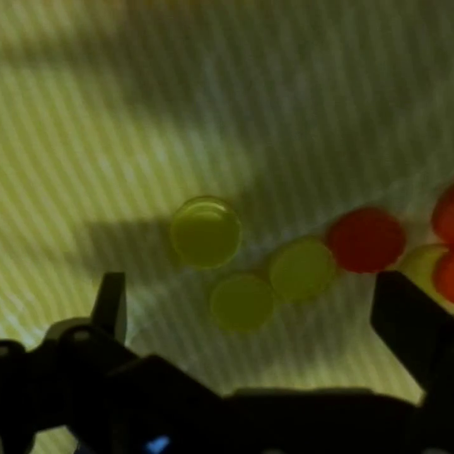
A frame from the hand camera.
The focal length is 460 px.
Q1. If this image were shown on a transparent display and viewed from its back, is the yellow circle to the left or right of the red disc?
A1. right

Q2. Would moving the yellow circle rightward in the camera view bring it horizontally closer to the red disc?
A2. yes

